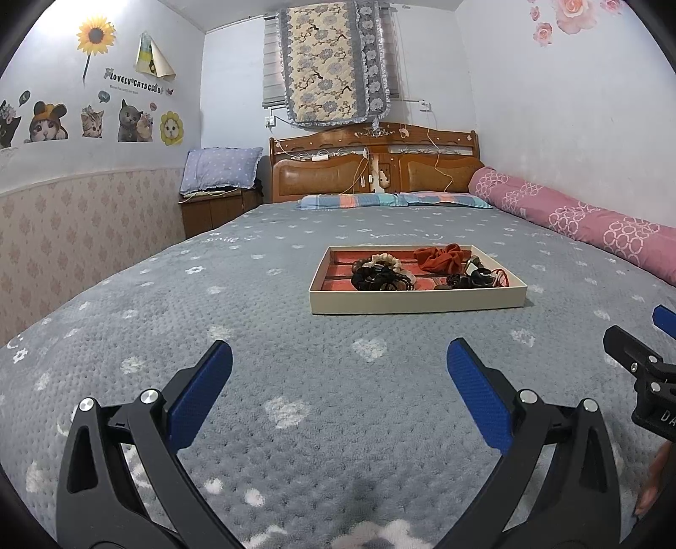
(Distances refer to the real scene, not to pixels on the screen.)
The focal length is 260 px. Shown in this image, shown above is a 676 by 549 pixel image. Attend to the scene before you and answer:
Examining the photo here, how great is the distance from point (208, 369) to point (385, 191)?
2000 millimetres

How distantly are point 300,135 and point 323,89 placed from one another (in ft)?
1.49

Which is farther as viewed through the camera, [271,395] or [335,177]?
[335,177]

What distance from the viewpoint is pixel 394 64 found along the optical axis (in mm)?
1707

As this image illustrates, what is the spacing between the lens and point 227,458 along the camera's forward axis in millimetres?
139

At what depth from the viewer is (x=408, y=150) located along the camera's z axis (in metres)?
1.94

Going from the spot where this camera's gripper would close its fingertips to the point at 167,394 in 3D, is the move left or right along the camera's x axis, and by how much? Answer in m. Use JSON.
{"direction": "left", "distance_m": 0.055}

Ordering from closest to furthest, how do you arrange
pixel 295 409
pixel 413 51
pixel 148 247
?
pixel 295 409, pixel 148 247, pixel 413 51

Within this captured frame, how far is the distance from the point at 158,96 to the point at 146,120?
25.9cm

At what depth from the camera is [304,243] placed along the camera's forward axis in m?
0.76

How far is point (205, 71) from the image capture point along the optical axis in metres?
1.77

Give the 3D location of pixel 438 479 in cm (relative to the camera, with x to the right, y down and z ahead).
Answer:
(6.6, 13.8, 12.0)

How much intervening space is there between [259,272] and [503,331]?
17.70 inches

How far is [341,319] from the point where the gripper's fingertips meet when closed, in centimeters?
21.6

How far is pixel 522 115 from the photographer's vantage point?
1164 mm

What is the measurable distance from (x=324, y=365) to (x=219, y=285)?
30.0cm

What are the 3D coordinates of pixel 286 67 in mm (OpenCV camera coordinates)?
(-440, -1711, 1696)

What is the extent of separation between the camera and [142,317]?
326mm

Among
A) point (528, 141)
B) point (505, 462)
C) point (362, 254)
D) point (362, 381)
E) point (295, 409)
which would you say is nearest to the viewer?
point (505, 462)

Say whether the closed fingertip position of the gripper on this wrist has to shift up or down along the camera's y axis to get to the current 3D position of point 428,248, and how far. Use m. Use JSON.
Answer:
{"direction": "up", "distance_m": 0.080}

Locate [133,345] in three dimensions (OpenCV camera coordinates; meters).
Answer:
(-0.270, 0.101, 0.256)

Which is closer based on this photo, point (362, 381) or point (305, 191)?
point (362, 381)

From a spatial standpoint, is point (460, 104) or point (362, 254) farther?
point (460, 104)

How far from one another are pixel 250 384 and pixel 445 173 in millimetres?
2058

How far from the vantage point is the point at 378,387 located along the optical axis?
22.2cm

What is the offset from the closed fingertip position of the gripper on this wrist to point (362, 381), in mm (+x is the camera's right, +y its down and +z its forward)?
(23, 71, 101)

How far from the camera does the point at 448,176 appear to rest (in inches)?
72.37
